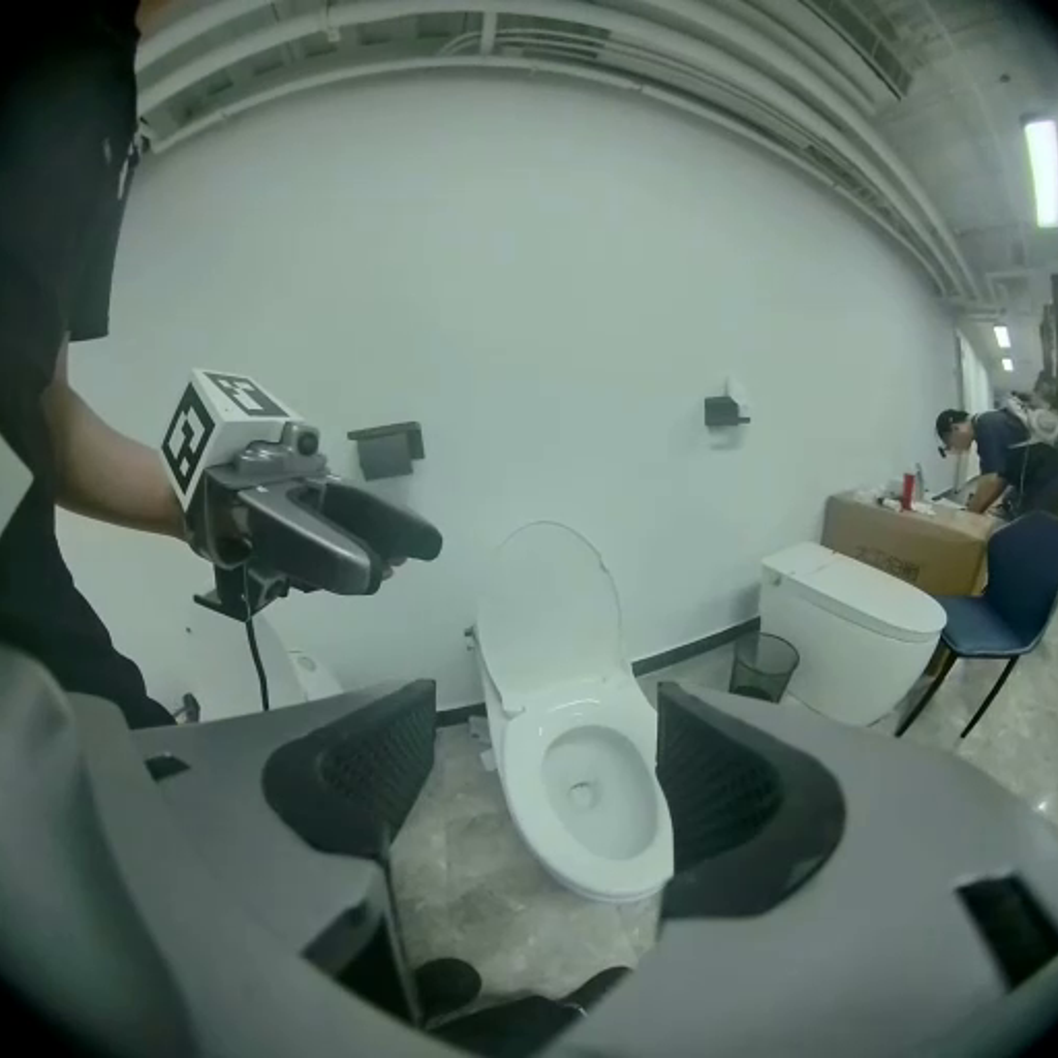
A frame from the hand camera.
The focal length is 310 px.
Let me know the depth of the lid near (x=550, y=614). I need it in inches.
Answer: roughly 28.5 in
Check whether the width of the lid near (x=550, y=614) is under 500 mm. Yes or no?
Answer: yes
